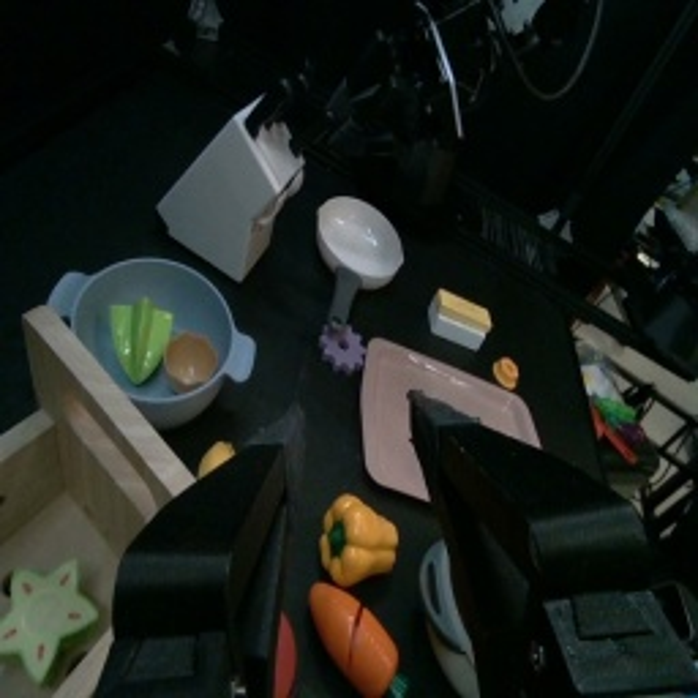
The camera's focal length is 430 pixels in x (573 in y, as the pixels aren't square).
Looking through the camera, the spot at (413, 565) is about 0.353 meters away.
From the viewpoint of this photo, the spot at (224, 355) is 0.349 meters away.
The distance from the camera to the spot at (363, 467) is 0.391 meters.
